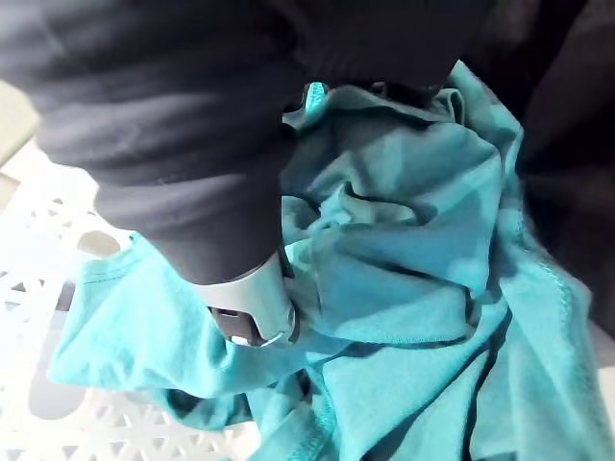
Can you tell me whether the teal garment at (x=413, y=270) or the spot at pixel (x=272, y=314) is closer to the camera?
spot at pixel (x=272, y=314)
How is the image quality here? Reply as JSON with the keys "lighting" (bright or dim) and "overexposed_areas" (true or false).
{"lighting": "bright", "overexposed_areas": true}
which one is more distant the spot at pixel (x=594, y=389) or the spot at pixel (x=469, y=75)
spot at pixel (x=469, y=75)
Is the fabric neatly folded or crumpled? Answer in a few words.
Crumpled and bunched up
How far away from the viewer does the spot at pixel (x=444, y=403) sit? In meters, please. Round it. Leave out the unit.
0.11
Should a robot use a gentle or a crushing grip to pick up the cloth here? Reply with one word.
Gentle
